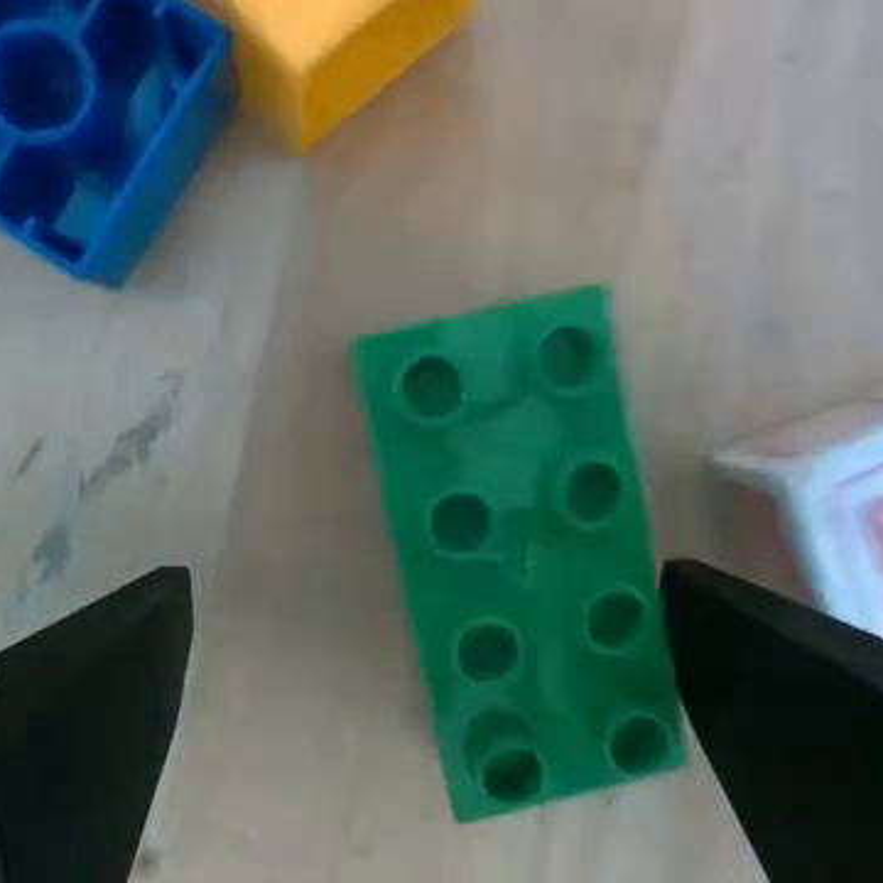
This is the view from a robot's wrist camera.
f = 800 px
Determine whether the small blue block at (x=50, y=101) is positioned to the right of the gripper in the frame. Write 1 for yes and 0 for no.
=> 0
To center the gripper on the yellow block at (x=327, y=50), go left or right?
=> Left.
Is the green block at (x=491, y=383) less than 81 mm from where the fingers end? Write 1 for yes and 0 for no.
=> 1
